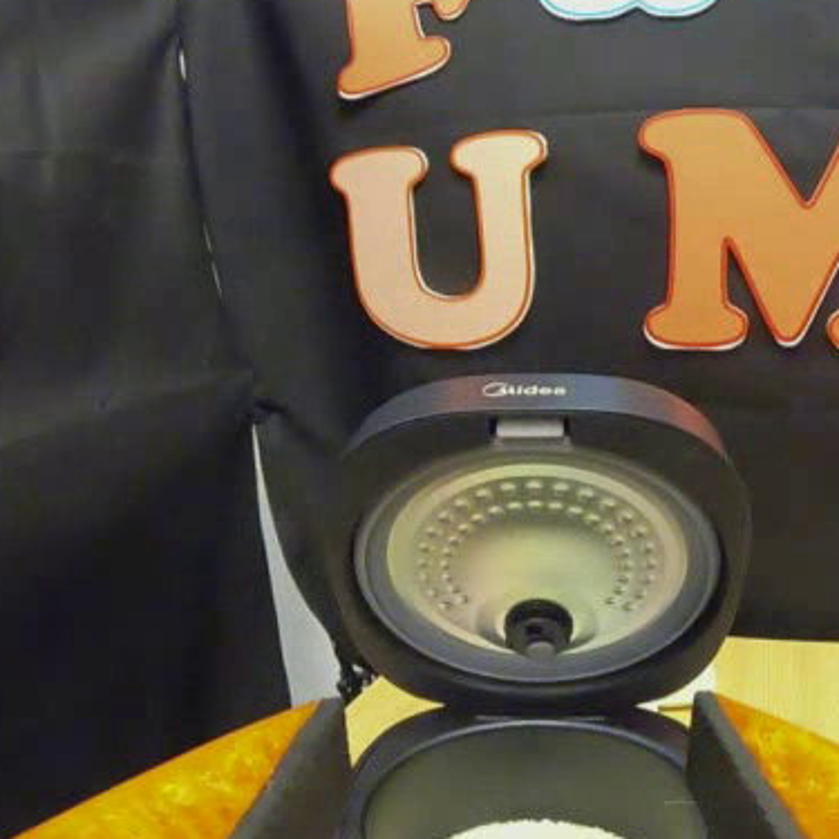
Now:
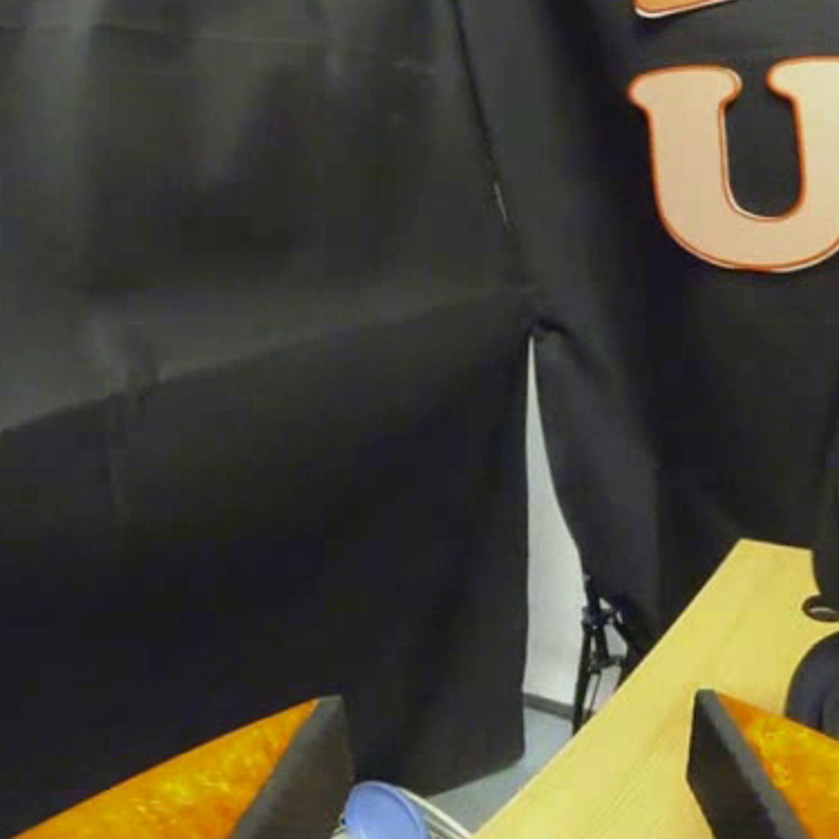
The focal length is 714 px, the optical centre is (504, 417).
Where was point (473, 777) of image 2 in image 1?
hidden
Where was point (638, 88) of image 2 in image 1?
[338, 171]
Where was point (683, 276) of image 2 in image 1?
[388, 354]
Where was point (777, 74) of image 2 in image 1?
[459, 152]
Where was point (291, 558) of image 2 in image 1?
[16, 636]
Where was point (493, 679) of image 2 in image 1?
hidden
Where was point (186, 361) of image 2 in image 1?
out of view
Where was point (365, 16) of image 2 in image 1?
[86, 113]
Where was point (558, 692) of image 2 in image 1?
hidden
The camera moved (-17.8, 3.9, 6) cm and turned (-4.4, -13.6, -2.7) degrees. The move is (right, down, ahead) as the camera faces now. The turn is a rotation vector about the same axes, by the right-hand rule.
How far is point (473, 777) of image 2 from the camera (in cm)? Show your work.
Match in image 1: hidden, so can't triangulate
Depth ≈ 125.3 cm
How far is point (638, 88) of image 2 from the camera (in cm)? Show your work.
Match in image 1: (338, 171)
Lens distortion: too large to triangulate
Depth ≈ 89.2 cm
